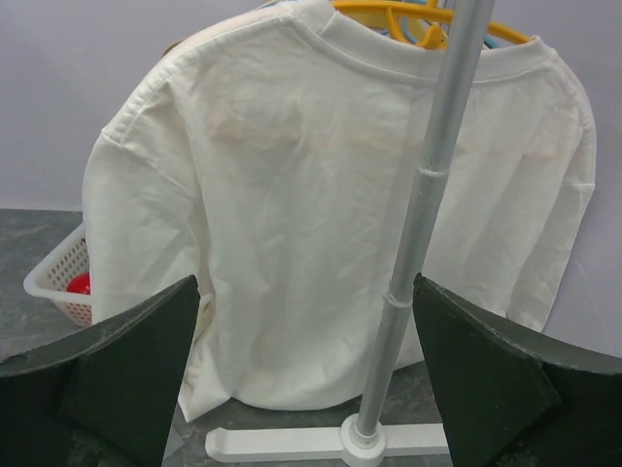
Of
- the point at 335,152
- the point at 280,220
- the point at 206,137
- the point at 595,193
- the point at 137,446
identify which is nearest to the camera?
the point at 137,446

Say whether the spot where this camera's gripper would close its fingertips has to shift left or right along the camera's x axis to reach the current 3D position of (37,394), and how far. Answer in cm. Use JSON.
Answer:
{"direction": "left", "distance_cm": 4.2}

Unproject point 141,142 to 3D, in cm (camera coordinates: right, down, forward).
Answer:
(-10.7, -5.9, 24.1)

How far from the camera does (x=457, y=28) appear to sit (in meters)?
0.21

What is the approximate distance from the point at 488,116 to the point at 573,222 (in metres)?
0.18

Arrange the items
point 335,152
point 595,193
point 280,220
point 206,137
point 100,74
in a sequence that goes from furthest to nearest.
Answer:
1. point 100,74
2. point 595,193
3. point 280,220
4. point 335,152
5. point 206,137

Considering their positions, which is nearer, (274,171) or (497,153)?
(274,171)

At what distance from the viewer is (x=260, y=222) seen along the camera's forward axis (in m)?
0.31

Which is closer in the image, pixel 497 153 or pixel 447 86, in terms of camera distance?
pixel 447 86

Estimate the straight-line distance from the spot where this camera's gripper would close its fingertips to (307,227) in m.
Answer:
0.17

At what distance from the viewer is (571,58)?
45.1 centimetres

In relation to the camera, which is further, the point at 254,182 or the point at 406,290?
the point at 406,290

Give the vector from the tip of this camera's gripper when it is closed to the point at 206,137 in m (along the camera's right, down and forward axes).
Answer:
(-0.066, -0.085, 0.102)

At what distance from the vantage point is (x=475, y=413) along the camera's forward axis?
0.09 metres

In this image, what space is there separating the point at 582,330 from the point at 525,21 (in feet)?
1.34

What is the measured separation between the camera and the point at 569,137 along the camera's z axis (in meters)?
0.32

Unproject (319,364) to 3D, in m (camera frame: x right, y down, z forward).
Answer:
(0.011, 0.150, 0.439)

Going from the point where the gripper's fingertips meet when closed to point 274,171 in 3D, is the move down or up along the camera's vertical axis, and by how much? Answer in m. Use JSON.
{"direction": "up", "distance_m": 0.067}

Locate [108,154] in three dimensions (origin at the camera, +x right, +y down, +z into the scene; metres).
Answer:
(-0.128, -0.051, 0.240)

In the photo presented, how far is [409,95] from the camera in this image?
26.3cm

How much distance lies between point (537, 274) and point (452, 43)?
31.0 centimetres

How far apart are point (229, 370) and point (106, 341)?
344 mm

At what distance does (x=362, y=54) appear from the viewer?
0.789 feet

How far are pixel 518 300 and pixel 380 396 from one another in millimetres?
203

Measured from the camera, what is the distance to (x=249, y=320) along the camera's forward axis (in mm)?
370

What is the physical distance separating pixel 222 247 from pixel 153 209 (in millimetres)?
63

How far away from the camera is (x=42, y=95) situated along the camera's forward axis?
746mm
